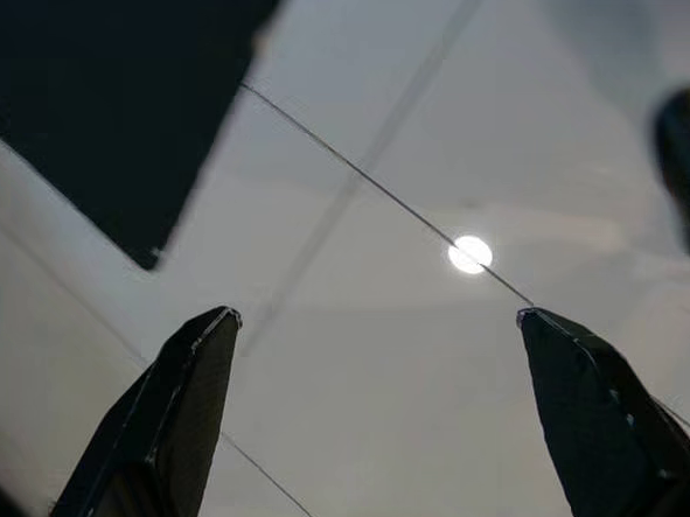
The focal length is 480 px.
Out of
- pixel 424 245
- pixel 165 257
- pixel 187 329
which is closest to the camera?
pixel 187 329

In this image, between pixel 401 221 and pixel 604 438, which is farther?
pixel 401 221

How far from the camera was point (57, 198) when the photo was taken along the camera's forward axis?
0.891 metres

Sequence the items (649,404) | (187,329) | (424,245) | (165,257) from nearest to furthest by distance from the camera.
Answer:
1. (649,404)
2. (187,329)
3. (424,245)
4. (165,257)

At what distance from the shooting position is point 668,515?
0.065m

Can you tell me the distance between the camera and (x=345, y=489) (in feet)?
2.670

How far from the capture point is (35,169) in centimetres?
89.5

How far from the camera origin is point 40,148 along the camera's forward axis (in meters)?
0.879

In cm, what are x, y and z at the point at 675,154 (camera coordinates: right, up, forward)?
(36.4, 11.4, 51.5)

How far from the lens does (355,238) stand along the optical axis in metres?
0.690

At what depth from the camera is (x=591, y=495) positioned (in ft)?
0.266

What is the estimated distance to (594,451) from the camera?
0.262 feet

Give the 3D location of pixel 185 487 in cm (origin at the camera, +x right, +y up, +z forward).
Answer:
(-2.7, -3.8, 7.9)

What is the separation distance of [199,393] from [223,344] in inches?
0.80

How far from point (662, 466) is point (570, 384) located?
0.082 ft

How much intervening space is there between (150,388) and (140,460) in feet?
0.046

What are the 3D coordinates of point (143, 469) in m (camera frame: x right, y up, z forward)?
(-0.029, -0.030, 0.067)

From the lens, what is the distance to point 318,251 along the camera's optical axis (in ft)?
2.355

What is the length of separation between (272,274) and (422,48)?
15.58 inches

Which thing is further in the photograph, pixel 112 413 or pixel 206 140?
pixel 206 140

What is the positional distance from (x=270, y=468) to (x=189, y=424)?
2.824 feet

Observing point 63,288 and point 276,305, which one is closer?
point 276,305

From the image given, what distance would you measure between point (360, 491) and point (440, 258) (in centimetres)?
44.3
